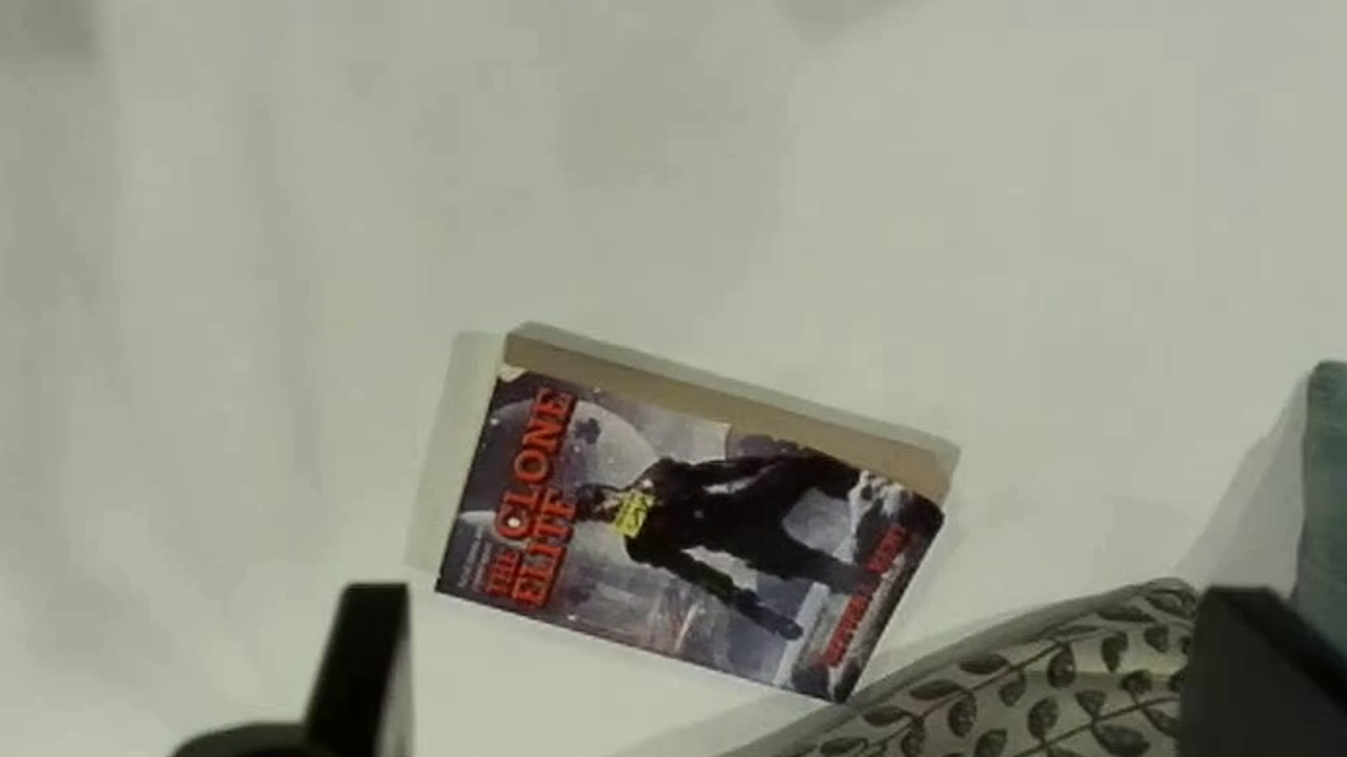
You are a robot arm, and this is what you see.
Prompt: how long is the book at pixel <693, 516>
Response: Looks like 16.5 centimetres.

Prompt: Work out how far the book at pixel <693, 516> is from the camera's viewpoint.
Response: Estimated at 52.2 centimetres.

Prompt: What width must the gripper clear to close on the book at pixel <693, 516>?
Response: Somewhere near 10.6 centimetres.

